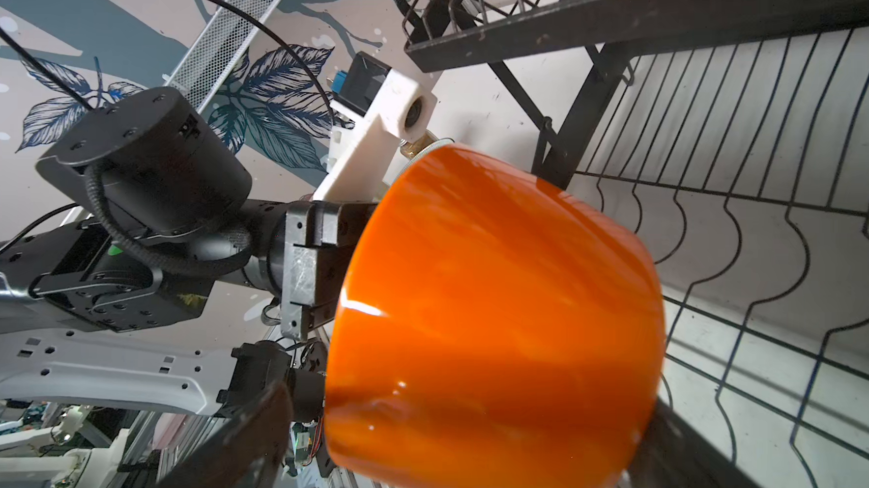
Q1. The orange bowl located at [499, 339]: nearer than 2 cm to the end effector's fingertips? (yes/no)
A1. No.

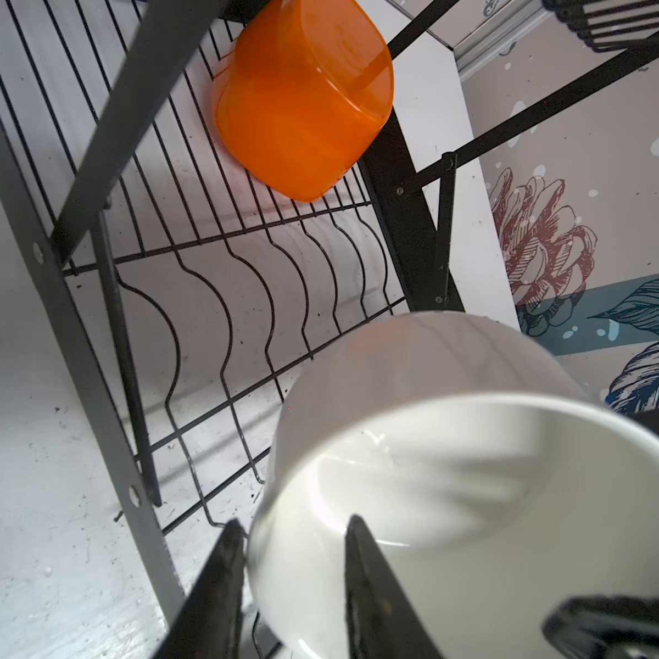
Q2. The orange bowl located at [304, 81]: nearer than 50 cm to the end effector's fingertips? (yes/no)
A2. Yes.

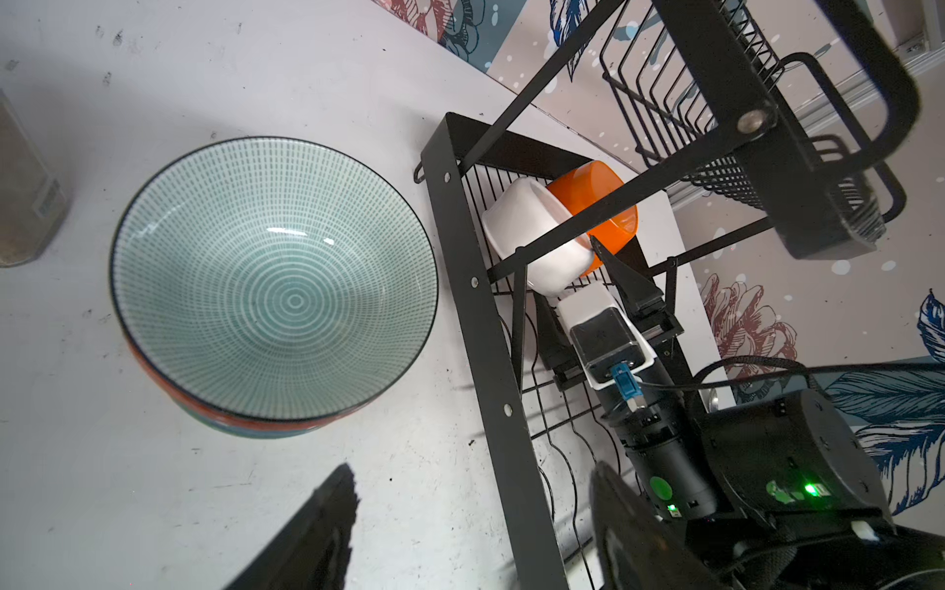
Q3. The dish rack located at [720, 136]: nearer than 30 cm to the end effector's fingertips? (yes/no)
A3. Yes.

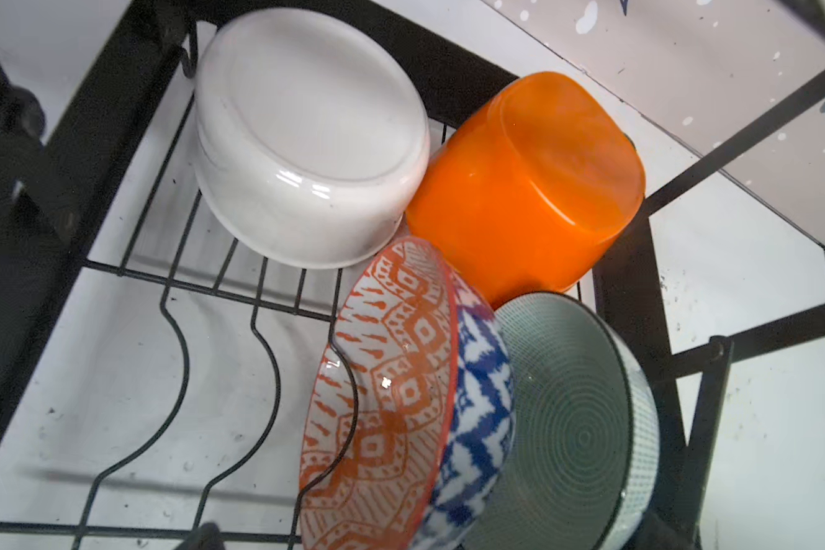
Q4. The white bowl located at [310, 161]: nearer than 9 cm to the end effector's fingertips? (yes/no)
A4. No.

